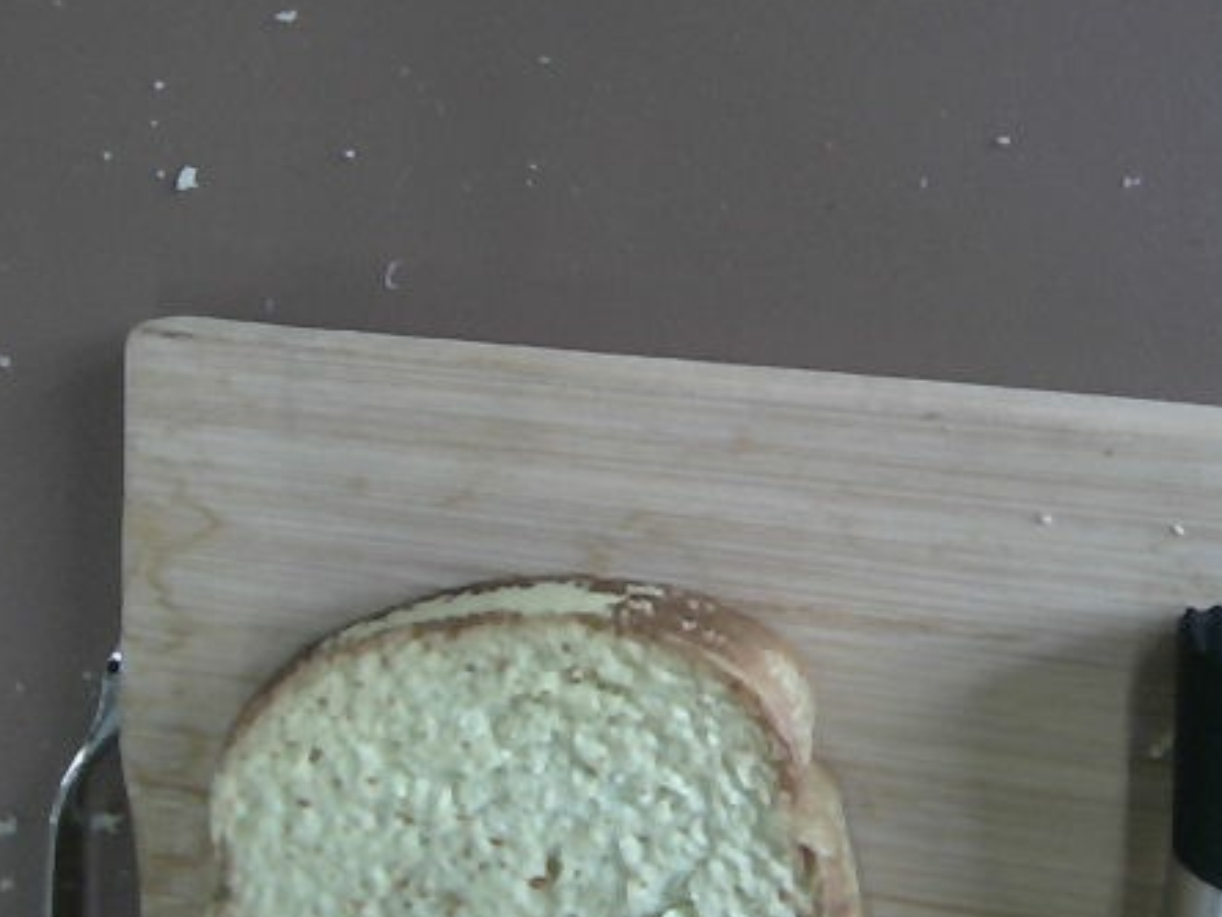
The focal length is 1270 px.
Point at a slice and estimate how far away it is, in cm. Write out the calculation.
Position in the image: (532, 819)
Endpoints: (207, 801), (838, 801)
Apparent size = 838 − 207 = 631 px
Actual size ≈ 10.7 cm
Distance from the camera = focal length × actual size / apparent size = 1270 × 10.7 / 631 = 21.5 cm
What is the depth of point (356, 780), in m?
0.21
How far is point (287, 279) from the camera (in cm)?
23.6
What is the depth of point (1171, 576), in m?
0.20
